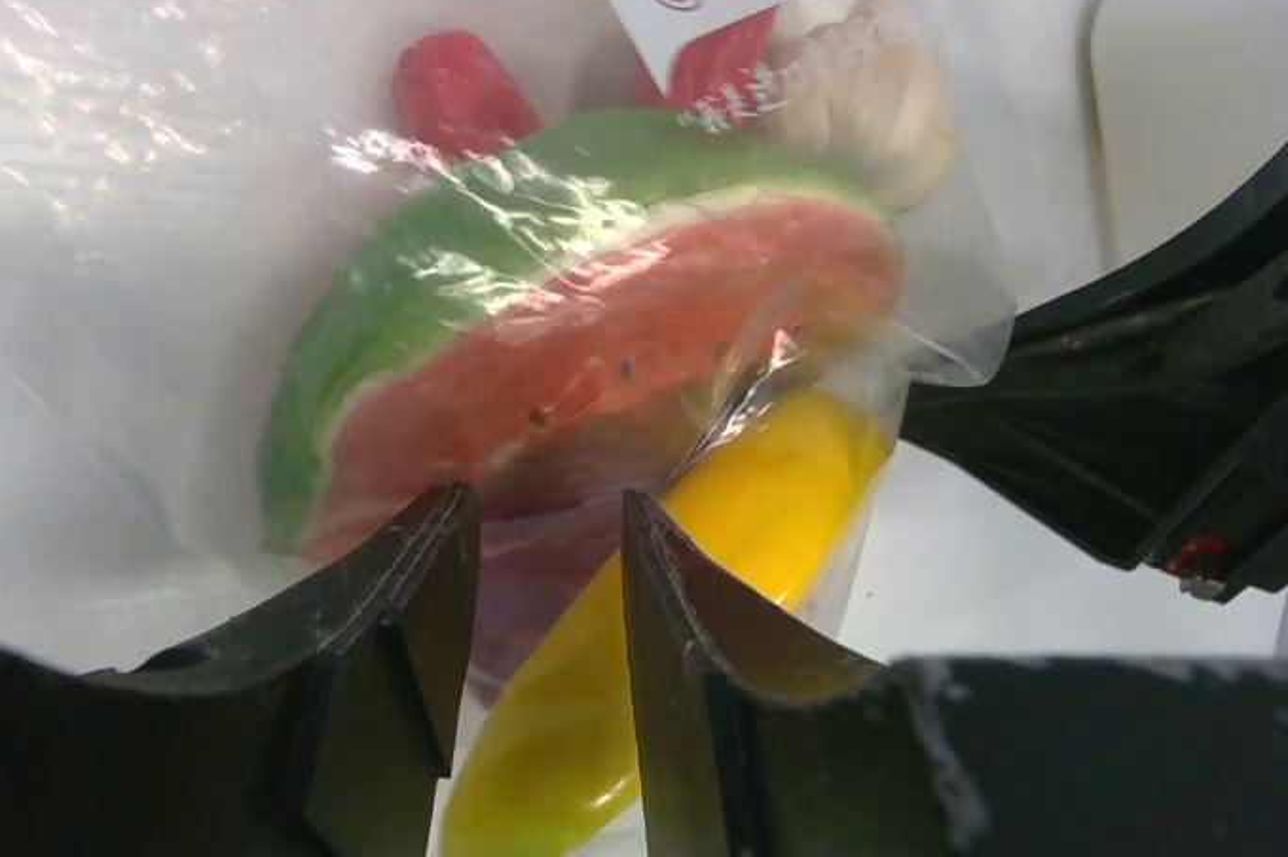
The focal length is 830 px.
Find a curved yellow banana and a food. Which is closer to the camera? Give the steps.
Curved yellow banana: pixel (763, 501), depth ≈ 16.5 cm
Food: pixel (556, 289), depth ≈ 14.2 cm
Compare the depths: 14.2 < 16.5
Answer: food
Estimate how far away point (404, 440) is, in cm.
14.6
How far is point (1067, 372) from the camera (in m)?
0.207
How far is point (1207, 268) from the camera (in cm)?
19.2
